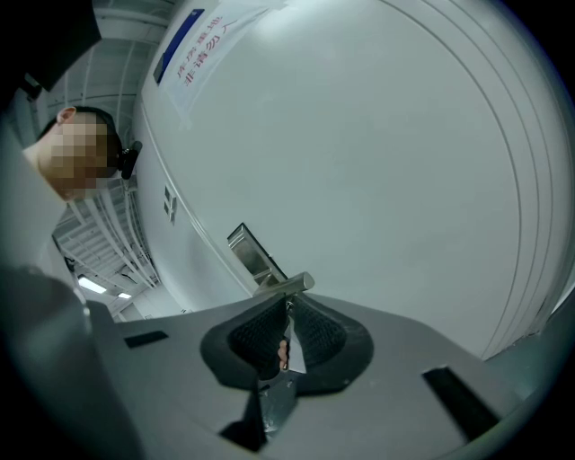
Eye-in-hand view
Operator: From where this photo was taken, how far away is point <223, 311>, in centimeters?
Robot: The depth is 6.9 centimeters.
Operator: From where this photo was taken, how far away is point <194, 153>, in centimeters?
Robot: The depth is 28.0 centimeters.
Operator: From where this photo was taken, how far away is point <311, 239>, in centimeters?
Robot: The depth is 21.7 centimeters.
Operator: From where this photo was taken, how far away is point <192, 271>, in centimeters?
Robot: The depth is 67.7 centimeters.
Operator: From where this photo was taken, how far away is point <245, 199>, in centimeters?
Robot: The depth is 25.1 centimeters.
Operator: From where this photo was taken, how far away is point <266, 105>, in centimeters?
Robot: The depth is 16.6 centimeters.
